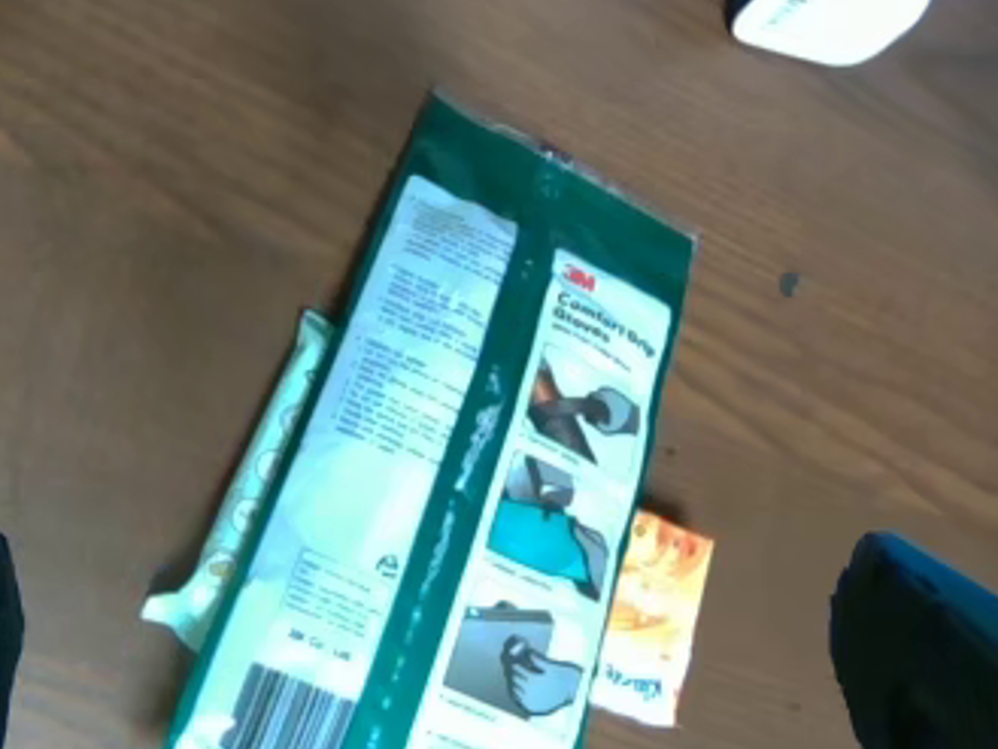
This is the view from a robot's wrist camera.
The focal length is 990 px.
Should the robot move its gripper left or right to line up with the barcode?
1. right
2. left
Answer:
2.
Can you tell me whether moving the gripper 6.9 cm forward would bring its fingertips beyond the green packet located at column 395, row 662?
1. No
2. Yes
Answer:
1.
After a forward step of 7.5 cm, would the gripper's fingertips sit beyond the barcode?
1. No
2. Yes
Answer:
1.
